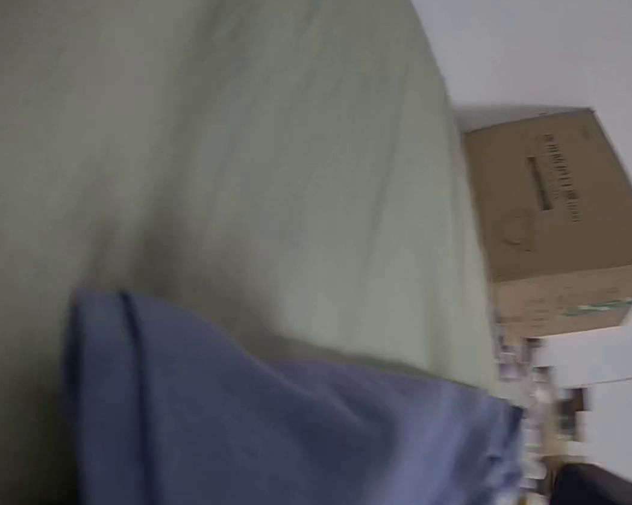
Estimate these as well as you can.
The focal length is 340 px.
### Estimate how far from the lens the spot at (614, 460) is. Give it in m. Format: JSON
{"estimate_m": 1.81}

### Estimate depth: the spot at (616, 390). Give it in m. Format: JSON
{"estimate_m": 2.08}

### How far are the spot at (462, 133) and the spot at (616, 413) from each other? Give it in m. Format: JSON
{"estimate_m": 2.99}

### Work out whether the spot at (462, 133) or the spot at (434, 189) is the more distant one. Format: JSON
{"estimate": "spot at (462, 133)"}

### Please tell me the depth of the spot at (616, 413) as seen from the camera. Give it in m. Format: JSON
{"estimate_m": 2.00}

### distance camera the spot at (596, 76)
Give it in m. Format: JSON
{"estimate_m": 0.75}

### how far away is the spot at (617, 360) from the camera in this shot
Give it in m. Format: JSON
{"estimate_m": 2.09}

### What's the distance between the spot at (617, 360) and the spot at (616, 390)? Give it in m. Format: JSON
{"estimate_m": 0.32}

